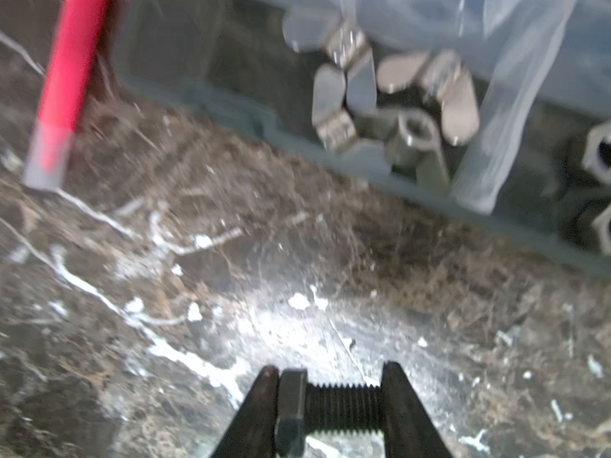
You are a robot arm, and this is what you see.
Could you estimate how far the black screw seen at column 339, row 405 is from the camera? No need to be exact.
9 cm.
